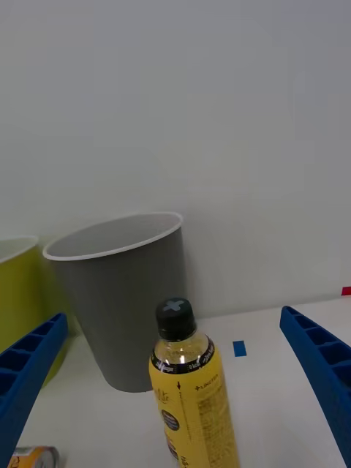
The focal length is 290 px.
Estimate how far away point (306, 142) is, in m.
0.46
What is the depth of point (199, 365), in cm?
22.0
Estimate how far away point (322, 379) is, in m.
0.10
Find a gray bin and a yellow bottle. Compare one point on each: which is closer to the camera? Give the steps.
Gray bin: pixel (115, 283), depth ≈ 34.9 cm
Yellow bottle: pixel (186, 376), depth ≈ 21.6 cm
Depths: 21.6 < 34.9
Closer: yellow bottle
